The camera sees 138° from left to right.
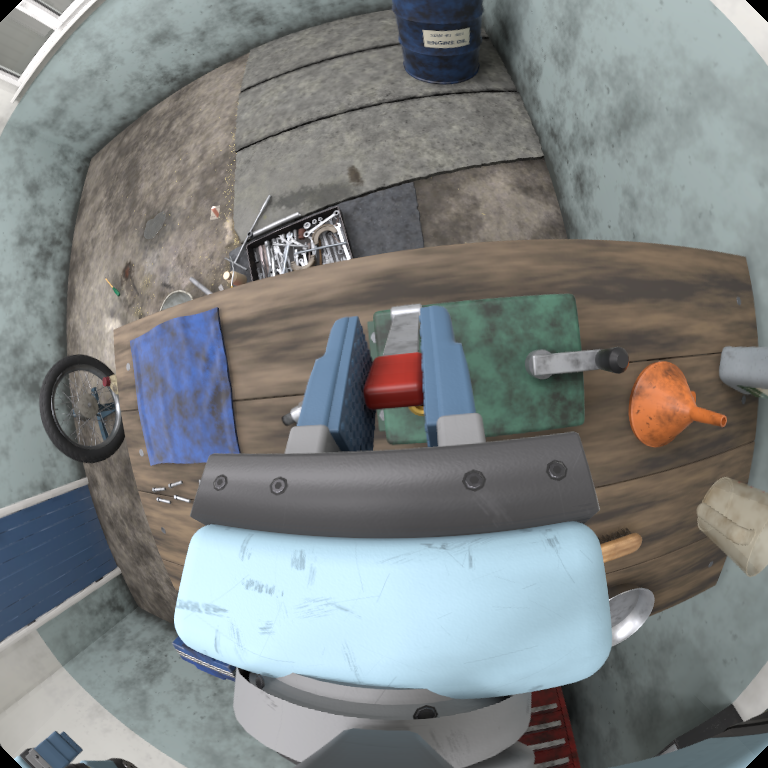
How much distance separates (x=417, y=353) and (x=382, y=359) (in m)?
0.014

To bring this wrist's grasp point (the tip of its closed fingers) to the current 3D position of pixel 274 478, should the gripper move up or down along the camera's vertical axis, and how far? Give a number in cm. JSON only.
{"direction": "down", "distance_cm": 3.7}

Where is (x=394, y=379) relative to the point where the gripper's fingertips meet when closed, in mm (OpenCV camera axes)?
(-2, 13, -20)

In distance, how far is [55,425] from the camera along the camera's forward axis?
3.066 ft

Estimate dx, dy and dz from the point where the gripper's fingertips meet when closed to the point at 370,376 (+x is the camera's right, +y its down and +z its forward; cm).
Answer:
(-1.0, 1.2, -1.4)

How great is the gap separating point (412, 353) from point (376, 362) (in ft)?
0.050

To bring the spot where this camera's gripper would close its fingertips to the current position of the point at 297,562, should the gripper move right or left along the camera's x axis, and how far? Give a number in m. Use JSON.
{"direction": "left", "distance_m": 0.022}

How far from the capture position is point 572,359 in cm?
24.4

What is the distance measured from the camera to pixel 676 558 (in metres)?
0.314

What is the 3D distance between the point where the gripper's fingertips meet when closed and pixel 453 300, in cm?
24.5

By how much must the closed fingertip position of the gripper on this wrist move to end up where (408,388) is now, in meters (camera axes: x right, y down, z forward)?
(0.003, 0.017, -0.024)

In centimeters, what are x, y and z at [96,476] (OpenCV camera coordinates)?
(-218.1, 70.2, 163.9)

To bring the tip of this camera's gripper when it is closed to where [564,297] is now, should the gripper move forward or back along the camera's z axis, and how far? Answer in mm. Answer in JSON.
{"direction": "forward", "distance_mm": 129}

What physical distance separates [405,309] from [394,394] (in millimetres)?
102

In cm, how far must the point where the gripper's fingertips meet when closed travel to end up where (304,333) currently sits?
27.7

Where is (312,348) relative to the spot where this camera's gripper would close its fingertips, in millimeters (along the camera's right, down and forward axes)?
(-93, -29, 253)

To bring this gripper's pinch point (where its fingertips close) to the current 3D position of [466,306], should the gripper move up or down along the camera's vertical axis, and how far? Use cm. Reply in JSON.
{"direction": "up", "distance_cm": 5.5}

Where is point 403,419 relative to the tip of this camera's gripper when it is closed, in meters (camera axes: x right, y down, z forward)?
(0.013, 0.048, 0.165)

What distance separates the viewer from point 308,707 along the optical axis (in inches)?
1.24

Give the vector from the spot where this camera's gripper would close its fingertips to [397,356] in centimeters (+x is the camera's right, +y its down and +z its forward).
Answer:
(0.0, 0.4, -0.2)
